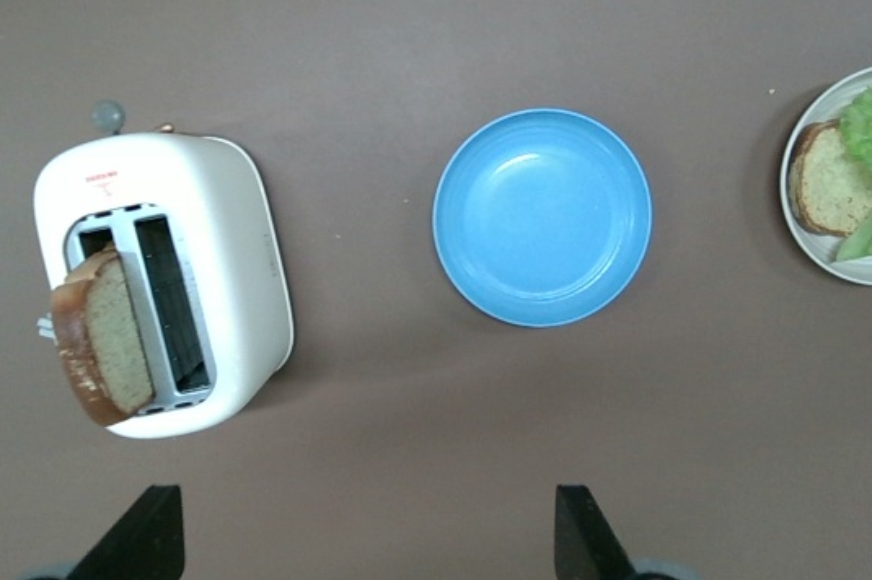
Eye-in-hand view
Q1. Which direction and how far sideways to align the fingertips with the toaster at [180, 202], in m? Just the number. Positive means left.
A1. 0.152

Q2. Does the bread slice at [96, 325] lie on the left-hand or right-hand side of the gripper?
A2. left

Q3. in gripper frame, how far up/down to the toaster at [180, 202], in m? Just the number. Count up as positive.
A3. 0.077

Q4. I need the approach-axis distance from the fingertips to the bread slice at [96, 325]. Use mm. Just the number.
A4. 233

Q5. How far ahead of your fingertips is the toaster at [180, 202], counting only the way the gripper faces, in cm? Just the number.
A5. 28.6

